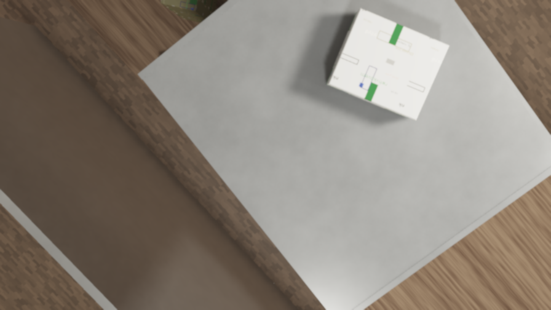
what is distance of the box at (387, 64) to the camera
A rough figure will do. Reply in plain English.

I'd estimate 46 centimeters.

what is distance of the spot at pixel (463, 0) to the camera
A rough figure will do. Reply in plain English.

I'd estimate 188 centimeters.

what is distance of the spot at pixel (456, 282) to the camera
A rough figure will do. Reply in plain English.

I'd estimate 121 centimeters.

